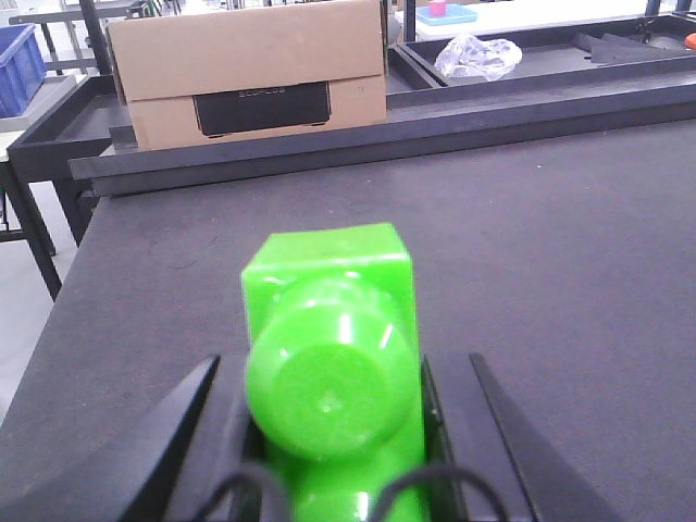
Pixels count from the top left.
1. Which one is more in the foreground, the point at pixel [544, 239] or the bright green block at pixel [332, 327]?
I'd say the bright green block.
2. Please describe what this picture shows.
A glossy green object is positioned at a dark gripper above a dark grey surface, with a cardboard box and a crumpled plastic bag in the background.
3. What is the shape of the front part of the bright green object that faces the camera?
Rounded, like a dome
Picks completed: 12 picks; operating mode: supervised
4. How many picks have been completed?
12 picks
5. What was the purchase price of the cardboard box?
The price of the box cannot be determined from the photo.
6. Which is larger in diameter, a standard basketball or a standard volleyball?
A standard basketball
